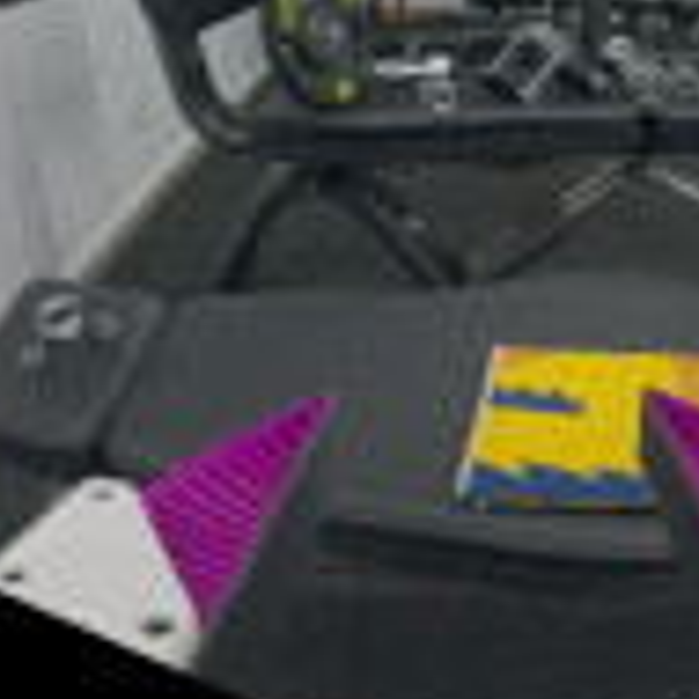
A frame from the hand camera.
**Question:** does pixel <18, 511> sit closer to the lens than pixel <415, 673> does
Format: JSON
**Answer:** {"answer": false}

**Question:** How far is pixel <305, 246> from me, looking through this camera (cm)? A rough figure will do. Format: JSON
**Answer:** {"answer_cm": 189}

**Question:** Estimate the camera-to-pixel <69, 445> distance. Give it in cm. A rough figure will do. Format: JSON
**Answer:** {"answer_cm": 55}

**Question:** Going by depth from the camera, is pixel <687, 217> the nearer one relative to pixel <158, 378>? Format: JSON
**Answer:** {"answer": false}

